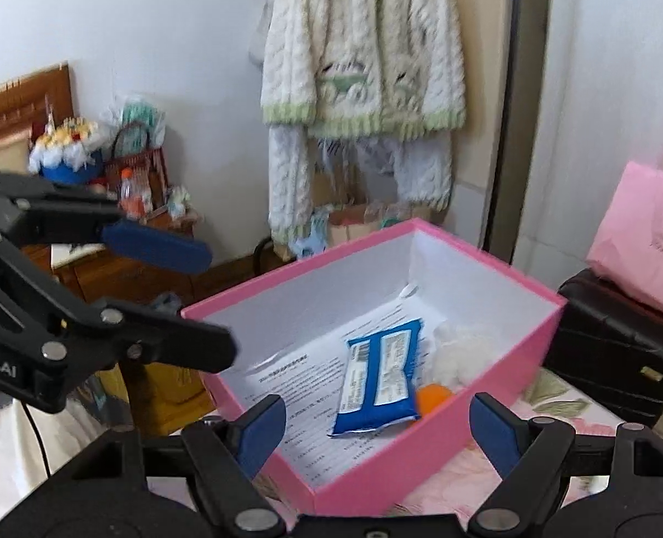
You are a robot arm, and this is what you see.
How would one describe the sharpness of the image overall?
Somewhat soft and slightly blurry
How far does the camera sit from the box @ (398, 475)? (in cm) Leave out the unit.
25.5
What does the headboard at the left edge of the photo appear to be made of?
The headboard appears to be made of brown wood.
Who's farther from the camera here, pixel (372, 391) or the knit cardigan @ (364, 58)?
knit cardigan @ (364, 58)
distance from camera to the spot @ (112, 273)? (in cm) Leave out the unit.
108.2
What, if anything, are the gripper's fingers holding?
The gripper's fingers do not appear to be holding anything.
